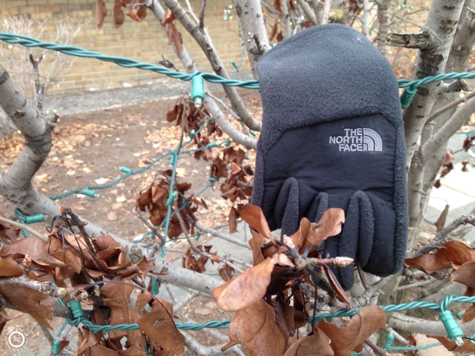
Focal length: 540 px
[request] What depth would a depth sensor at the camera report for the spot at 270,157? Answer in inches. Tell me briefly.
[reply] The depth is 17.5 in.
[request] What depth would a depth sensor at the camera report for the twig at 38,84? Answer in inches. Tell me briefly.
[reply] The depth is 19.5 in.
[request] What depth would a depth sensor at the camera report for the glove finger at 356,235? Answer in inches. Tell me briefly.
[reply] The depth is 16.5 in.
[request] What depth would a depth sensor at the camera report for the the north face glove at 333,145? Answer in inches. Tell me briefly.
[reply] The depth is 16.8 in.
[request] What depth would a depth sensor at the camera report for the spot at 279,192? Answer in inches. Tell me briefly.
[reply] The depth is 17.8 in.
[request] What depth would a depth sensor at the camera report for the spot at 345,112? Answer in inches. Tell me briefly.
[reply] The depth is 16.5 in.
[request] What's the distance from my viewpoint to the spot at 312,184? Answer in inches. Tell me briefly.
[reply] It's roughly 17.1 in from the lens.
